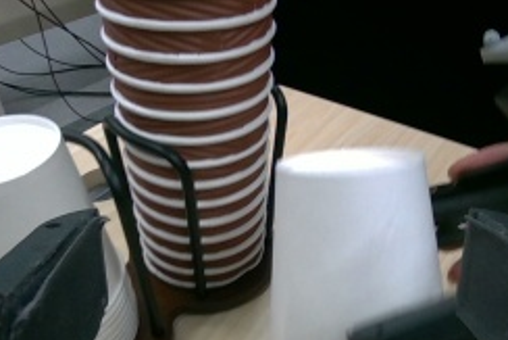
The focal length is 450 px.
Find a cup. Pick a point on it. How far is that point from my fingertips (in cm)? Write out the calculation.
Where the fingertips would meet: pixel (286, 231), depth ≈ 11.4 cm
Cup: pixel (357, 270), depth ≈ 14.7 cm
Ahead = object depth - fingertip depth = 14.7 - 11.4 = 3.3 cm
Right of the fingertips ≈ 2.6 cm
Down from the fingertips ≈ 1.5 cm
Distance = √(ahead² + right² + down²) = √(3.3² + 2.6² + 1.5²) = 4.5 cm
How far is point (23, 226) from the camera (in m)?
0.185
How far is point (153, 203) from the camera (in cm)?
26.0
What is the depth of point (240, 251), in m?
0.285
